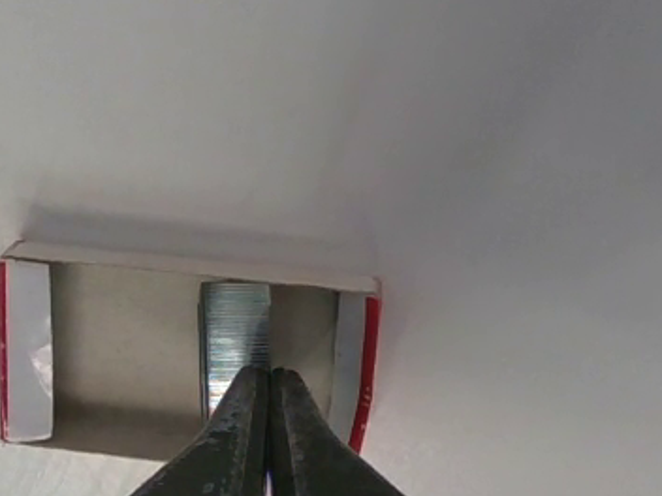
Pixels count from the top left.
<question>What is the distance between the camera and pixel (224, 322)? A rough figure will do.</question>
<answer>15 centimeters</answer>
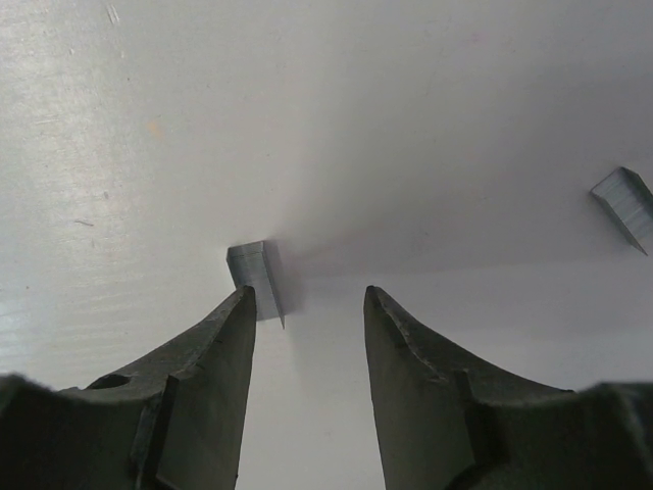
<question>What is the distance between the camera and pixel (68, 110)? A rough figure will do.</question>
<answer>12 centimeters</answer>
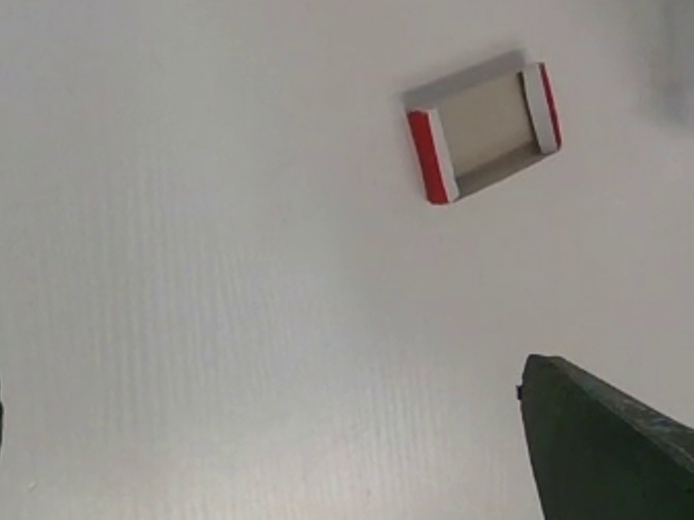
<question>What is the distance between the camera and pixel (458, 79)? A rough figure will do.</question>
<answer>36 centimeters</answer>
